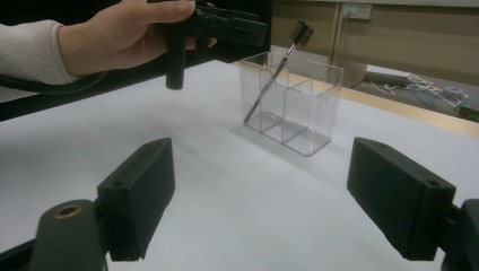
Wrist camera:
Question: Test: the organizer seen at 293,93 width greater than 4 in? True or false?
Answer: True

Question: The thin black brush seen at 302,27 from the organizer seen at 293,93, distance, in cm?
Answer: 8.0 cm

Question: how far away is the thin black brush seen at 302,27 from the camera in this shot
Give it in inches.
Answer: 11.5 in

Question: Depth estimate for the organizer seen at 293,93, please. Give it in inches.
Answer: 11.2 in

